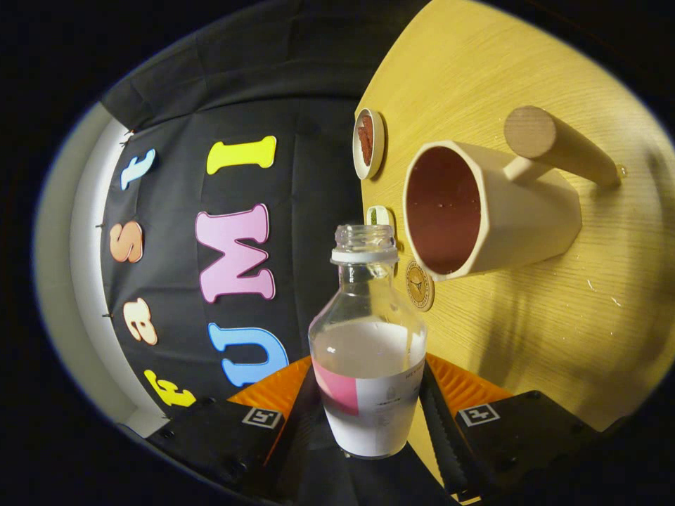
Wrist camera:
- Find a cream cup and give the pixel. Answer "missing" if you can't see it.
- (486,211)
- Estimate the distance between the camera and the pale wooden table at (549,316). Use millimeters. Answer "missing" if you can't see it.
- about 143 mm
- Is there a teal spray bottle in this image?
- no
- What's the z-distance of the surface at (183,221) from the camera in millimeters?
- about 722 mm
